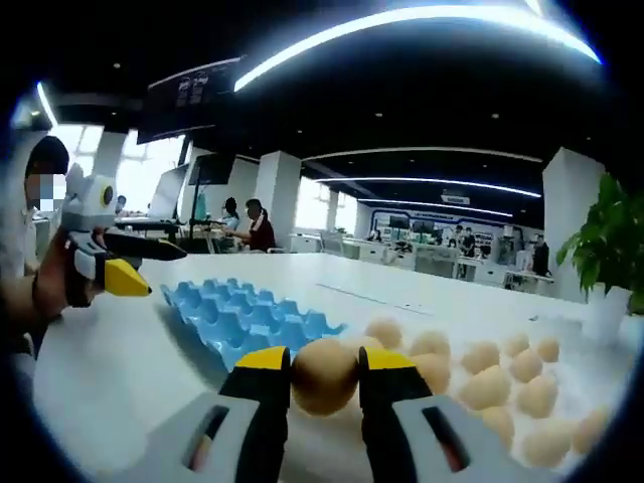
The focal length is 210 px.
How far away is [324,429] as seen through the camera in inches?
3.60

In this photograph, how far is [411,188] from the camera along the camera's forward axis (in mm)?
5425

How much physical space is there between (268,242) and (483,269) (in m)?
2.589

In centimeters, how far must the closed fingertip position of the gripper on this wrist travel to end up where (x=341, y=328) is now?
11.4

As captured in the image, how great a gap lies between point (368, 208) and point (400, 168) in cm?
171.9

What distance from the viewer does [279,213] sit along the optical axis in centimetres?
446.5

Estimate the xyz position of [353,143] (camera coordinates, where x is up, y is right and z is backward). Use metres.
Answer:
(2.013, 0.540, -3.646)

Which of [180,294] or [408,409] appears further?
[180,294]

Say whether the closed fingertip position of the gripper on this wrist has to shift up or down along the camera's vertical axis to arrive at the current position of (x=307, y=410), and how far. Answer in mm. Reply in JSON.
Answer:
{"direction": "down", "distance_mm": 37}

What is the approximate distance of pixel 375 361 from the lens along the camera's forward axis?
0.103m

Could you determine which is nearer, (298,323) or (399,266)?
(298,323)

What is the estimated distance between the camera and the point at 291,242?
12.473 feet

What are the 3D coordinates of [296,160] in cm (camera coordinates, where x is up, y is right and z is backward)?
(206.0, -66.8, -458.0)

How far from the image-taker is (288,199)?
15.102 feet

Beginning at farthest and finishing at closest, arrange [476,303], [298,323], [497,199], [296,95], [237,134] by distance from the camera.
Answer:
[497,199]
[237,134]
[296,95]
[476,303]
[298,323]

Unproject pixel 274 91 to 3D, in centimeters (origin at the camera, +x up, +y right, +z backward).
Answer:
(211.7, -68.1, -219.3)

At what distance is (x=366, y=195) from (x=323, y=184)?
1296 mm

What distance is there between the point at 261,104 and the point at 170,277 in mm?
3108

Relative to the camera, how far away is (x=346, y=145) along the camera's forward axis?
375.8 centimetres

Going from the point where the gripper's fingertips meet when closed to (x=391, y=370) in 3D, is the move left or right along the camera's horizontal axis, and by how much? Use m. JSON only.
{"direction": "right", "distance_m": 0.023}

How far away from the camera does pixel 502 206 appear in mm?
4194

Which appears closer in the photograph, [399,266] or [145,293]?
[145,293]

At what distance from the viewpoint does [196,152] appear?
367.0 centimetres

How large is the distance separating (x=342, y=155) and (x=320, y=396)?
4664 millimetres

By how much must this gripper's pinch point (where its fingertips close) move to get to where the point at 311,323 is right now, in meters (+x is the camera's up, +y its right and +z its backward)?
(-0.035, -0.028, -0.119)

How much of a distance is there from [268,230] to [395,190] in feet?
14.244

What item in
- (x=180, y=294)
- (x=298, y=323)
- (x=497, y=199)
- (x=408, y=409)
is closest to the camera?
(x=408, y=409)
